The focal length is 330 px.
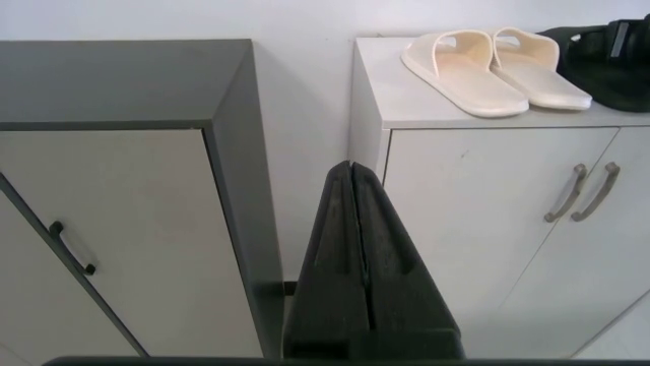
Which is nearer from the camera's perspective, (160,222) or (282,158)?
(160,222)

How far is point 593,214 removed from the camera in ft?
1.413

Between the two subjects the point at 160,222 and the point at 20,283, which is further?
the point at 20,283

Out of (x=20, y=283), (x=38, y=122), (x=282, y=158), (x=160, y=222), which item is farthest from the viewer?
(x=282, y=158)

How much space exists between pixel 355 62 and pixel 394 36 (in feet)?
0.272

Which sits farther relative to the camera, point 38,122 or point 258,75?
point 258,75

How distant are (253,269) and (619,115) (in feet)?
1.622

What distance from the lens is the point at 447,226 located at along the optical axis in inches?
17.05

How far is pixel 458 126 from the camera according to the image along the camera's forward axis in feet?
1.099

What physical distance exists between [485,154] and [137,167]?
375mm

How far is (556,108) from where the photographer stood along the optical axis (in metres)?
0.345

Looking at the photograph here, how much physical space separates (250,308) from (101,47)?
1.545ft

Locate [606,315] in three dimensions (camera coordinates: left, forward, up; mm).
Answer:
(-536, 625, -237)

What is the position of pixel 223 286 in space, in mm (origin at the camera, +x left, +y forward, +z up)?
(149, 509, -146)

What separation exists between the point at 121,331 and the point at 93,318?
5.6 cm

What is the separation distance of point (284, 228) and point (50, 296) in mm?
464

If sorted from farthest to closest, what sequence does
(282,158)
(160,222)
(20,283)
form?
(282,158)
(20,283)
(160,222)

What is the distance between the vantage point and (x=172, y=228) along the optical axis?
16.64 inches

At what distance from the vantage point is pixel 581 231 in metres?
0.453

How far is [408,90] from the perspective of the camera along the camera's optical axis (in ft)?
1.247

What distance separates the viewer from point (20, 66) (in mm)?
445

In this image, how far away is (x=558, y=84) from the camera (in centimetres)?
35.4

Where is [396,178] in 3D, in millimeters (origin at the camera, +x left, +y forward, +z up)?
(-83, 376, 12)
